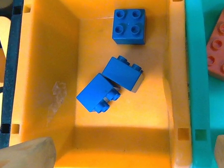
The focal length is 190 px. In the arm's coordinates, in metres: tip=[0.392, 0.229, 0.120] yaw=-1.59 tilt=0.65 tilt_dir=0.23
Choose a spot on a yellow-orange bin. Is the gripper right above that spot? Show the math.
Yellow-orange bin: pixel (54, 53)
Going straight down, the gripper lands at: (152, 126)
Offset right in the picture ≈ -0.080 m
Offset up in the picture ≈ 0.066 m
Picture right, in the arm's axes = (cos(yaw), sin(yaw)) = (cos(-1.59), sin(-1.59)) = (-0.019, -1.000)
Picture up, in the arm's axes = (-sin(yaw), cos(yaw)) = (1.000, -0.019)
Move = offset right × picture right + offset up × picture up = -0.080 × (-0.019, -1.000) + 0.066 × (1.000, -0.019) = (0.068, 0.079) m
Goal = tip + move = (0.392, 0.229) + (0.068, 0.079) = (0.460, 0.308) m
Distance to move = √(0.068² + 0.079²) = 0.104 m
Lined up (within 0.02 m)? 0.104 ≥ 0.02, so no
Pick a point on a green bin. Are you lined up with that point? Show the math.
Green bin: pixel (197, 29)
Going straight down, the gripper lands at: (152, 126)
Offset right in the picture ≈ 0.037 m
Offset up in the picture ≈ 0.067 m
Picture right, in the arm's axes = (cos(yaw), sin(yaw)) = (cos(-1.59), sin(-1.59)) = (-0.019, -1.000)
Picture up, in the arm's axes = (-sin(yaw), cos(yaw)) = (1.000, -0.019)
Move = offset right × picture right + offset up × picture up = 0.037 × (-0.019, -1.000) + 0.067 × (1.000, -0.019) = (0.066, -0.038) m
Goal = tip + move = (0.392, 0.229) + (0.066, -0.038) = (0.458, 0.191) m
Distance to move = √(0.066² + (-0.038)²) = 0.076 m
Lined up (within 0.02 m)? 0.076 ≥ 0.02, so no
